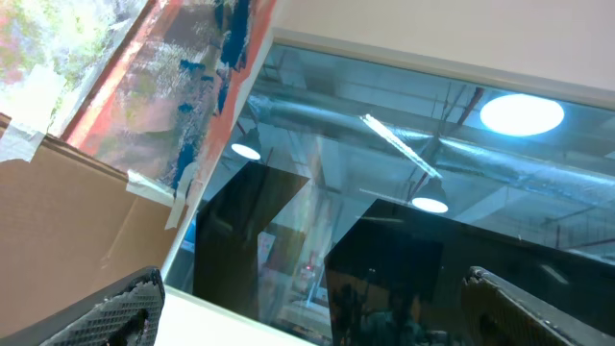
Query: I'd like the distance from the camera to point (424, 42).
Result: 1027mm
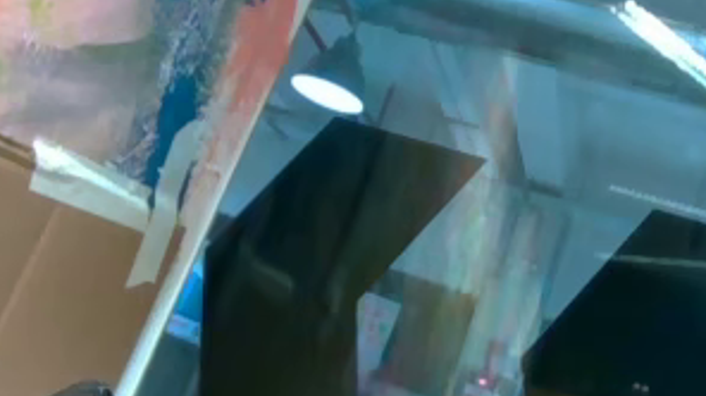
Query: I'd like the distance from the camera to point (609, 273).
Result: 868mm
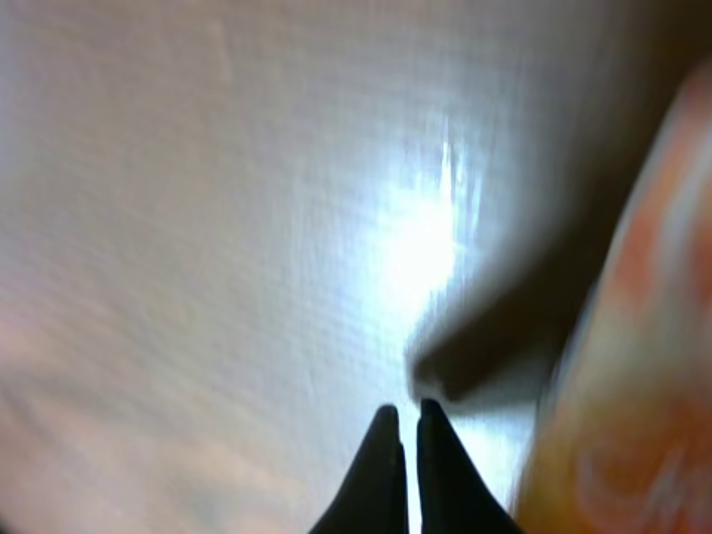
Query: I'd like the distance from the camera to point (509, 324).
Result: 82mm
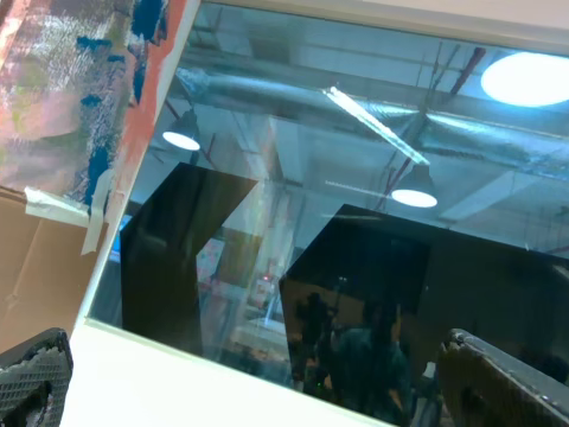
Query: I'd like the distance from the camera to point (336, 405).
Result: 816mm
